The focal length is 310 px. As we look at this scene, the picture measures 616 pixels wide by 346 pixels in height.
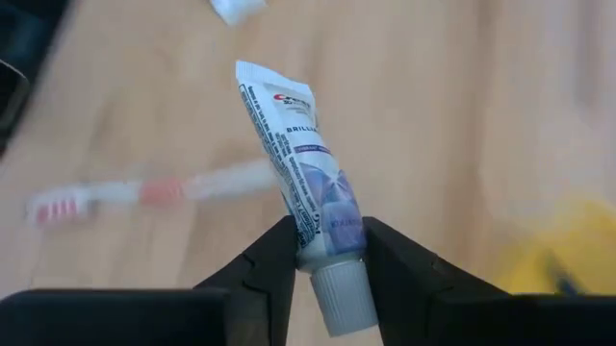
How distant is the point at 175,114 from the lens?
233mm

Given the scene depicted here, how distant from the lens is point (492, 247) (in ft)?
0.684

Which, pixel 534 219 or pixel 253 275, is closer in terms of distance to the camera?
pixel 253 275

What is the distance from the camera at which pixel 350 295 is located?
3.43 inches

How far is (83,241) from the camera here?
0.687ft

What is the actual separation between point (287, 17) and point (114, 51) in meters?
0.142

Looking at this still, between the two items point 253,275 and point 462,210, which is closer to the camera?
point 253,275

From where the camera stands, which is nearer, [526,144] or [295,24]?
[526,144]

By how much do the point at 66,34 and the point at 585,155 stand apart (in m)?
0.413

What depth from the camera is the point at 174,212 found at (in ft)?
0.704

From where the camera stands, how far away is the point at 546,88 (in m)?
0.239

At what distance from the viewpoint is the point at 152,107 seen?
23.5 cm

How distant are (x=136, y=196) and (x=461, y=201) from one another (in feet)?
0.746

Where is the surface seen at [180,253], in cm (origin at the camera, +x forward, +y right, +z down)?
(20.8, -8.4, 5.3)

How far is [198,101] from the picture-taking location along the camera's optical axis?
236mm

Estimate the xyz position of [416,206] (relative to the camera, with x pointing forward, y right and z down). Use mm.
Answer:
(216, 77, 22)

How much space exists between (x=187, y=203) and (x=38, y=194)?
0.349 ft

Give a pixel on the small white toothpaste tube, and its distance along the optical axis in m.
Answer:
(306, 207), 0.096 m
